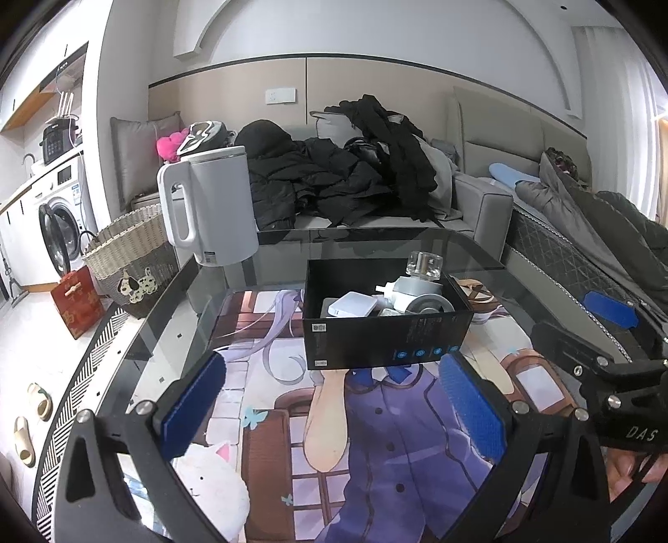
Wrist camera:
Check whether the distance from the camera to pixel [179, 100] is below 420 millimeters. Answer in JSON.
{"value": false}
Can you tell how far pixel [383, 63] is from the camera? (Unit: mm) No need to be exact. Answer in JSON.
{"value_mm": 1082}
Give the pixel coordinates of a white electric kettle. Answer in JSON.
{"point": [209, 209]}
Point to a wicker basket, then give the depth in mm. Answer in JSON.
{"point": [130, 255], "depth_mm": 776}
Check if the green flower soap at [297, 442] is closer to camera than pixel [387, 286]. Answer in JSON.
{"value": null}
